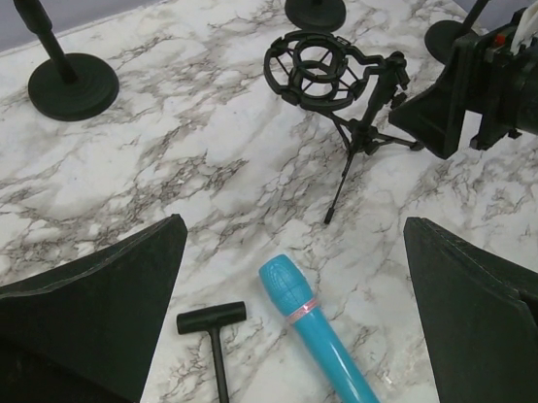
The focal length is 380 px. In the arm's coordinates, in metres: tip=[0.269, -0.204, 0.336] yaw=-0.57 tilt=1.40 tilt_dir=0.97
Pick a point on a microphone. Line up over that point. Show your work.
Microphone: pixel (289, 292)
Going straight down, the gripper lands at: (261, 338)
Error right in the image ≈ 0.026 m
Error up in the image ≈ 0.041 m
Image right, in the arm's axes = (cos(yaw), sin(yaw)) = (cos(-0.57), sin(-0.57)) = (0.842, -0.540)
Image up, in the arm's axes = (-sin(yaw), cos(yaw)) = (0.540, 0.842)
Move = error right × image right + error up × image up = 0.026 × (0.842, -0.540) + 0.041 × (0.540, 0.842) = (0.044, 0.020) m
New position = tip + move = (0.269, -0.204) + (0.044, 0.020) = (0.313, -0.184) m
Length of the move = √(0.044² + 0.020²) = 0.048 m
Lined up to begin with (within 0.02 m)? 0.048 ≥ 0.02, so no
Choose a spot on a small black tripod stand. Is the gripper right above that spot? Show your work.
Small black tripod stand: pixel (307, 73)
Going straight down, the gripper lands at: (261, 338)
Error right in the image ≈ 0.018 m
Error up in the image ≈ 0.199 m
Image right, in the arm's axes = (cos(yaw), sin(yaw)) = (cos(-0.57), sin(-0.57)) = (0.842, -0.540)
Image up, in the arm's axes = (-sin(yaw), cos(yaw)) = (0.540, 0.842)
Move = error right × image right + error up × image up = 0.018 × (0.842, -0.540) + 0.199 × (0.540, 0.842) = (0.123, 0.158) m
New position = tip + move = (0.269, -0.204) + (0.123, 0.158) = (0.392, -0.046) m
Length of the move = √(0.123² + 0.158²) = 0.200 m
Lined up (within 0.02 m)? 0.200 ≥ 0.02, so no
